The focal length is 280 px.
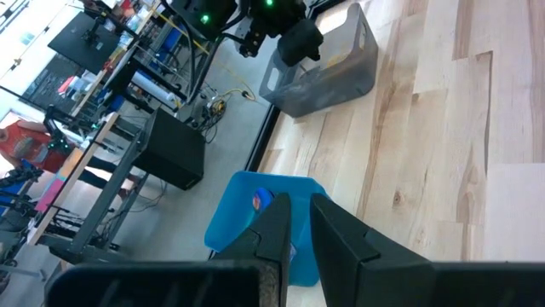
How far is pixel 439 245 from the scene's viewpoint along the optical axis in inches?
10.58

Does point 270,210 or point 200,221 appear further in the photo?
point 200,221

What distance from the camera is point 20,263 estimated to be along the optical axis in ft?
12.993

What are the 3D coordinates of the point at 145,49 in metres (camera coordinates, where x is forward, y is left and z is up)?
(3.133, 1.485, 1.221)

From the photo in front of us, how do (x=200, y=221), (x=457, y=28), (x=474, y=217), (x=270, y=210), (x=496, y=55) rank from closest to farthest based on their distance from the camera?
(x=270, y=210) < (x=474, y=217) < (x=496, y=55) < (x=457, y=28) < (x=200, y=221)

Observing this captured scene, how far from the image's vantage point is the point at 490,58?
32.9 centimetres

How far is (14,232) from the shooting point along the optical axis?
10.157 ft

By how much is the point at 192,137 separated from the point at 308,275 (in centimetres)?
259.8

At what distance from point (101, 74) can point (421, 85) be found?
3348 millimetres

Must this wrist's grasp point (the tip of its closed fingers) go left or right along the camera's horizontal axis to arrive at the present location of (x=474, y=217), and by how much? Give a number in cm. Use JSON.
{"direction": "right", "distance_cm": 18.0}

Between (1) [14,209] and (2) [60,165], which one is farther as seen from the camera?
(2) [60,165]

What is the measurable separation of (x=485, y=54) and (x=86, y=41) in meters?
3.296

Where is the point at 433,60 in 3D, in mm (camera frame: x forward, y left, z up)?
(384, -223, 134)

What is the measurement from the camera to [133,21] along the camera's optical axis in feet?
11.993

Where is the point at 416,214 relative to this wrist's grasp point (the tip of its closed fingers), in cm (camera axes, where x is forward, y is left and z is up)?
(18.7, -14.3, -4.4)

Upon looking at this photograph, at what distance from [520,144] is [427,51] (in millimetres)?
197

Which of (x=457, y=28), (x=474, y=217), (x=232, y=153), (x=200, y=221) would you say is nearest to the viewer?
(x=474, y=217)

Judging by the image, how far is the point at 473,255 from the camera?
247 millimetres

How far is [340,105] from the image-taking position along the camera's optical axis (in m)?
0.470

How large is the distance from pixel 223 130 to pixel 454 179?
2.584 metres

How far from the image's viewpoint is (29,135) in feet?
9.121

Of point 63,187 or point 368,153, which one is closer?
point 368,153

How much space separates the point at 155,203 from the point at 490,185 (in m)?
3.124

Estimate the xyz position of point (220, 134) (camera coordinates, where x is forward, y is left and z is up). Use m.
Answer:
(2.763, 0.549, 0.216)

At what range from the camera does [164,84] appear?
11.266ft

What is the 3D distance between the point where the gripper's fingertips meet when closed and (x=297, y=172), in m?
0.349

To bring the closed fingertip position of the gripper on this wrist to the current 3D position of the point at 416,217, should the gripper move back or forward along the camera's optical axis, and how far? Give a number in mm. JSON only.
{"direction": "forward", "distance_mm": 186}
